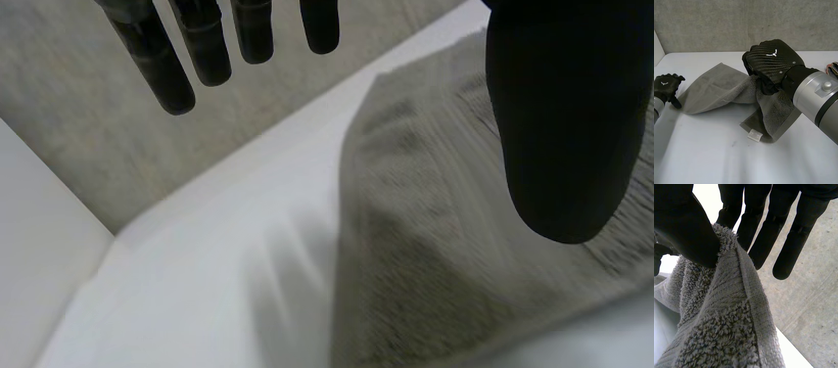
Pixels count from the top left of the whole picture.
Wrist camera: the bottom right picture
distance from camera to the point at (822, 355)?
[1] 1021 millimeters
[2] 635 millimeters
2
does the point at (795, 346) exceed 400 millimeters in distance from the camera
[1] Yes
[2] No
1
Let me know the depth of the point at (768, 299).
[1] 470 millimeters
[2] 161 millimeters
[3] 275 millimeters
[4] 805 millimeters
4
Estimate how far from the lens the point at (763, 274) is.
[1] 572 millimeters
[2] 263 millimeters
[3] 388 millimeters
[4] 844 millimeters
4
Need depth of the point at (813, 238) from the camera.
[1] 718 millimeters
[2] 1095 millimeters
1
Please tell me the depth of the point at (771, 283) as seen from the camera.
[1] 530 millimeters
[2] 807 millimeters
2
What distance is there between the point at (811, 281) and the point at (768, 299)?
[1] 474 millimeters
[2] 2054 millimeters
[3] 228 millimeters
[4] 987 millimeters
3
